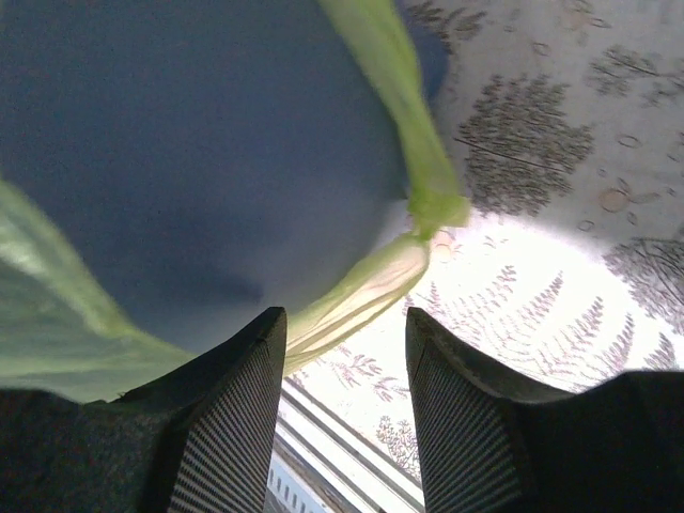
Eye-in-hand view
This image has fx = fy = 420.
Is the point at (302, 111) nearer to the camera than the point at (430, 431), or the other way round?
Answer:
the point at (430, 431)
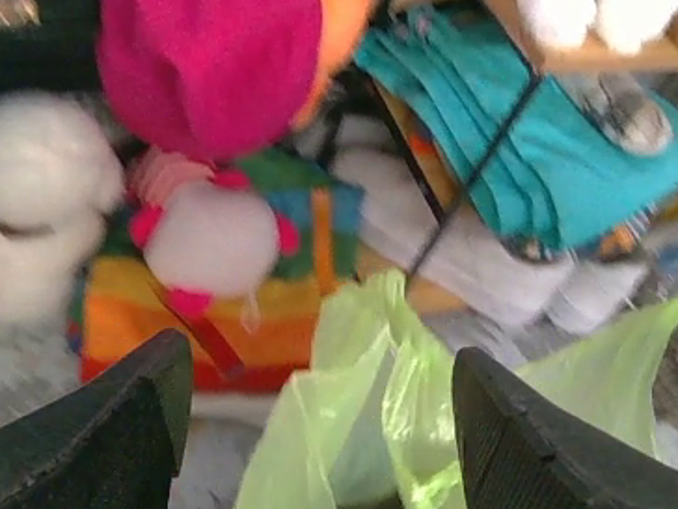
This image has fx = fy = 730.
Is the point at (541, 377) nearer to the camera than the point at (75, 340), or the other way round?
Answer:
the point at (541, 377)
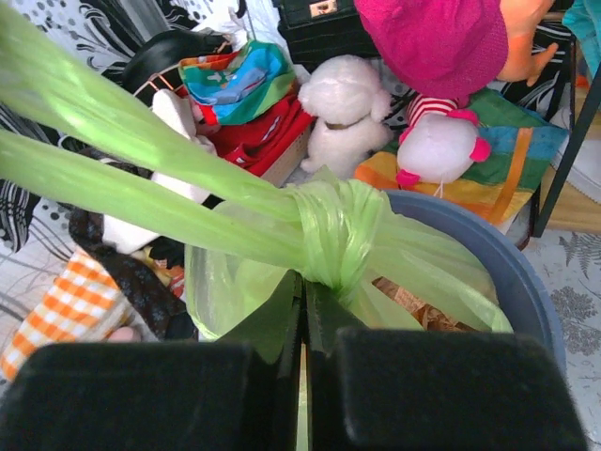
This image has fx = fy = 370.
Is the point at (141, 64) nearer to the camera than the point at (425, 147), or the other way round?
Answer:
the point at (425, 147)
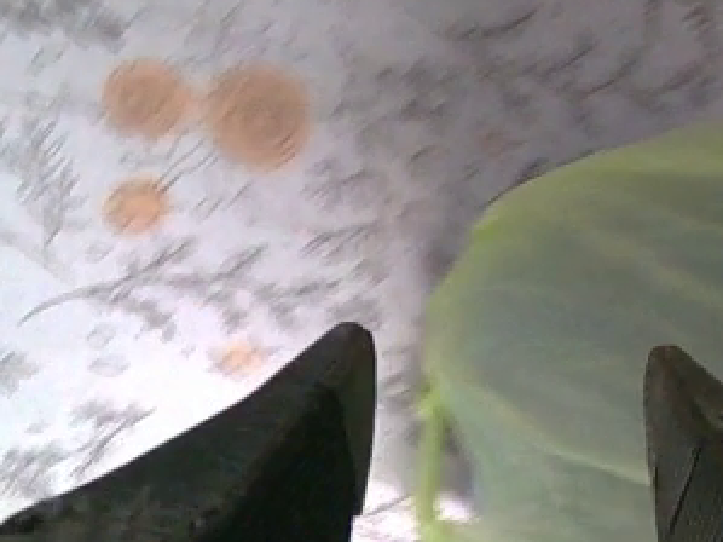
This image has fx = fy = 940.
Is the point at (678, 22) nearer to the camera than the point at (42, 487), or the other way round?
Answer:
the point at (42, 487)
